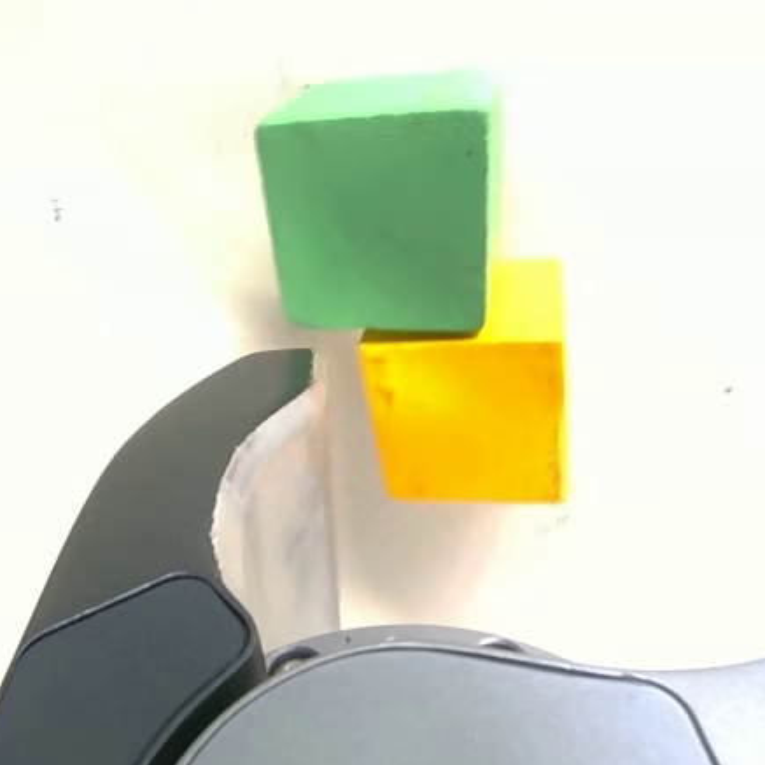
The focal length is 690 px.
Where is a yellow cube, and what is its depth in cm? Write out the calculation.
Position in the image: (464, 396)
Opposite edges: (364, 386), (565, 380)
Apparent size = sqrt((565 - 364)^2 + (386 - 380)^2) = 201 px
Real size ≈ 4.0 cm
Distance = focal length * real size / apparent size = 690 * 4.0 / 201 = 13.7 cm
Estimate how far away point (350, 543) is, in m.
0.23
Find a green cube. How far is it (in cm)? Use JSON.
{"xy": [380, 198], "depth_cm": 12.0}
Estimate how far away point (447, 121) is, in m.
0.11
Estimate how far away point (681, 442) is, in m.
0.17
